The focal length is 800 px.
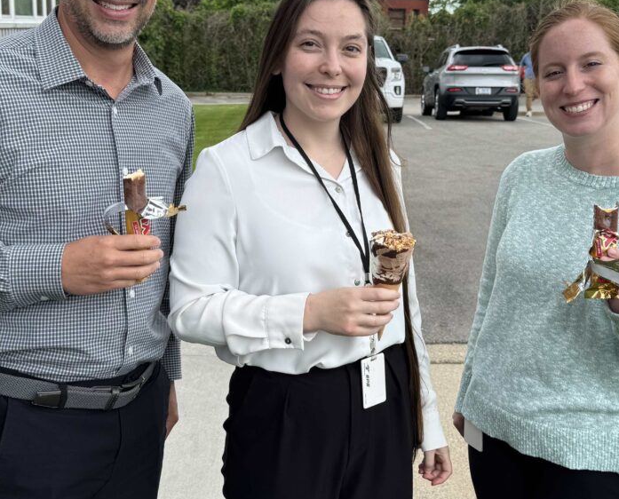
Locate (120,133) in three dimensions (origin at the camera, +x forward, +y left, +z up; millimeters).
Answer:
(2066, 494, 303)

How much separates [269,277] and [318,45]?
1.95ft

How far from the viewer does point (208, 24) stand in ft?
87.3

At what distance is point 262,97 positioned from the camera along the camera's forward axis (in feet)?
6.96

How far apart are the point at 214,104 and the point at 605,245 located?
21.5 m

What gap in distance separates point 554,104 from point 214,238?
0.93 meters

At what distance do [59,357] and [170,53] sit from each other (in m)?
26.1

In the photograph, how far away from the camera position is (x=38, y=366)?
199 cm

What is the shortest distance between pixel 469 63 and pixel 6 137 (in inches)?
712

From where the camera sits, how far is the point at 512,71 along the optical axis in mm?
18659

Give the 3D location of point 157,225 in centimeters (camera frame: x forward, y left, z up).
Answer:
(210, 40, 6)

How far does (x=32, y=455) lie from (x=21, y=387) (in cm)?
17

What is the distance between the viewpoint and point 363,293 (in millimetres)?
1766

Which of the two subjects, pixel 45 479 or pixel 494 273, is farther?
pixel 494 273

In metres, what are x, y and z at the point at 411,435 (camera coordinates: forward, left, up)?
(2.15, -0.27, -0.49)

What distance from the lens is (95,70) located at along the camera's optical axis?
6.88ft

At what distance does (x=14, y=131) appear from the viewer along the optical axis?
192cm

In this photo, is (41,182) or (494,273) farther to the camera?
(494,273)

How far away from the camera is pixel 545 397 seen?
6.59 ft

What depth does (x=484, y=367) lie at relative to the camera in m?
2.20

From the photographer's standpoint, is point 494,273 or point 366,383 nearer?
point 366,383
